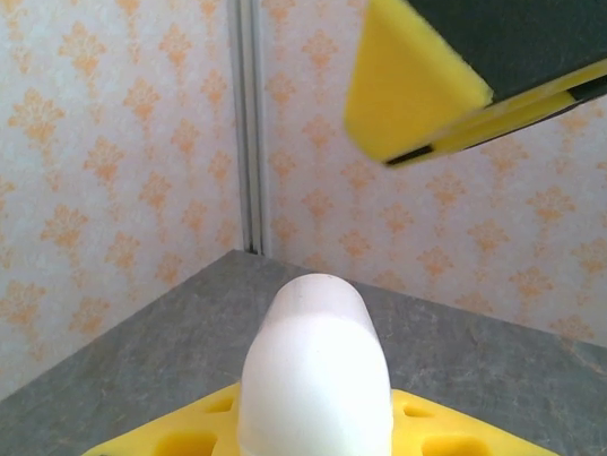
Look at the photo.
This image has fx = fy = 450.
Comparing how far pixel x=547, y=421 and the white charging case seen at x=314, y=404 are from the camera, the farther is pixel x=547, y=421.
Pixel x=224, y=84 sits 714 mm from the camera.
For pixel x=554, y=446 versus pixel x=513, y=9, the deeper object is pixel x=554, y=446.
Pixel x=107, y=422 and pixel x=573, y=356 differ in depth, and the closer of them is pixel x=107, y=422.
In camera coordinates, pixel x=259, y=192 has a depth of 800 mm.
